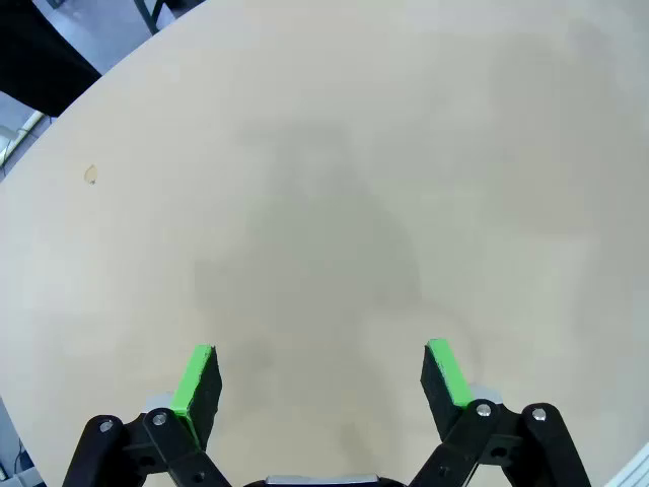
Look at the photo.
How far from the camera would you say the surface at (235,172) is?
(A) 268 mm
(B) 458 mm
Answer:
A
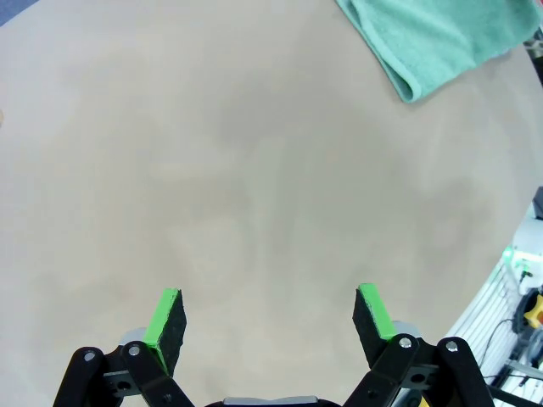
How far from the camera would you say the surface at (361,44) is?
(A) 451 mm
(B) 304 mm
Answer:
B
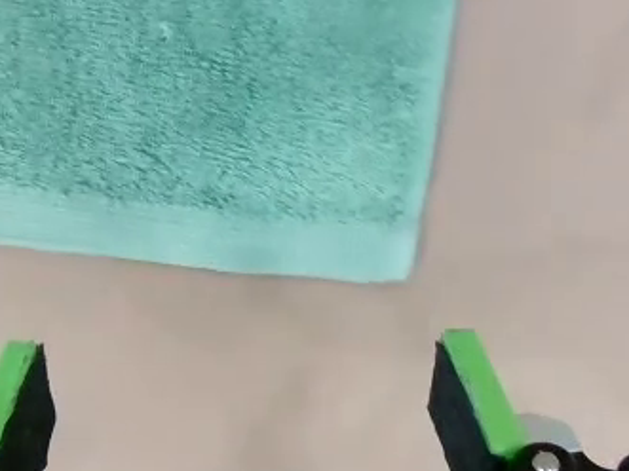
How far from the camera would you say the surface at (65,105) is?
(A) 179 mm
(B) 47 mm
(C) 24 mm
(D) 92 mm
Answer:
A
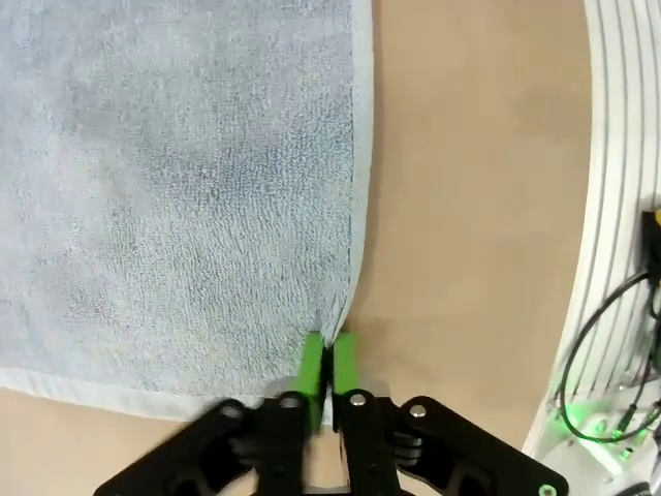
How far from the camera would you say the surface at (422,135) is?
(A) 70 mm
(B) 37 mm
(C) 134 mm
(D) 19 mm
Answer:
C
